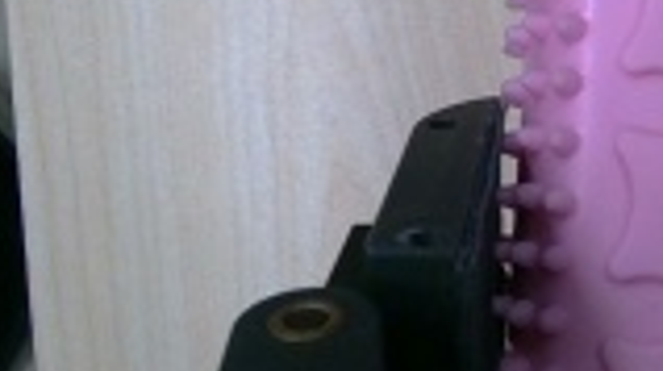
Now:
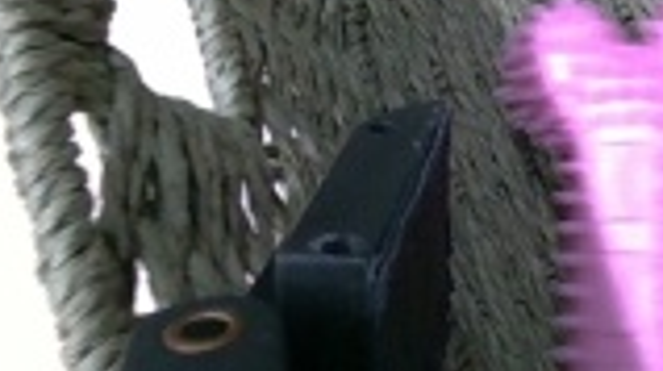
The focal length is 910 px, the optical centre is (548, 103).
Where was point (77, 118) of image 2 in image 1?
out of view
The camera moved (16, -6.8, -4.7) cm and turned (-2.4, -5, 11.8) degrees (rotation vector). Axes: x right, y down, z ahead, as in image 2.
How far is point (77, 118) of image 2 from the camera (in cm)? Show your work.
Same point in image 1: out of view, so can't triangulate
Depth by eye ~ 10.2 cm
